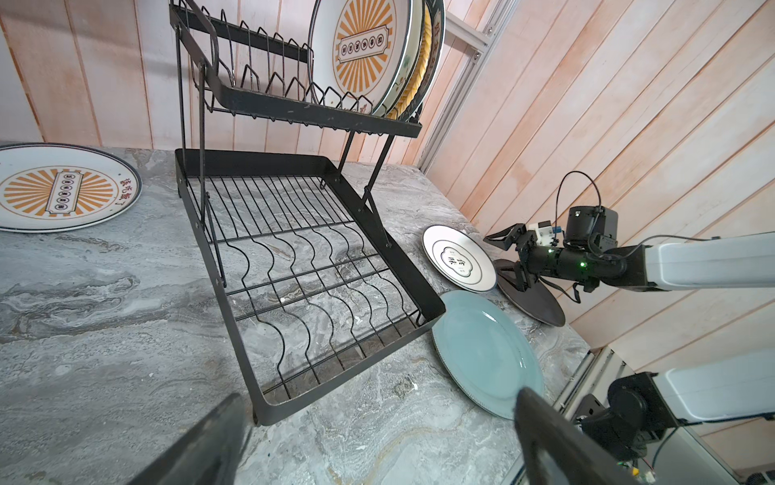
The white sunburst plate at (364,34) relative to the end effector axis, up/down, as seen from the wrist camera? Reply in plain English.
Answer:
About 17 centimetres up.
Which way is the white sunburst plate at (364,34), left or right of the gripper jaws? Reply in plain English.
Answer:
Left, that's it.
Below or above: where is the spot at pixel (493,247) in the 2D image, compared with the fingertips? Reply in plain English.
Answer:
The spot at pixel (493,247) appears above the fingertips in the 2D image.
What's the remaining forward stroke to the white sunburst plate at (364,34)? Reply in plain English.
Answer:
Around 38 centimetres to go.
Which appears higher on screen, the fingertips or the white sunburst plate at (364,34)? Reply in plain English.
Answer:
The white sunburst plate at (364,34) is higher in the shot.
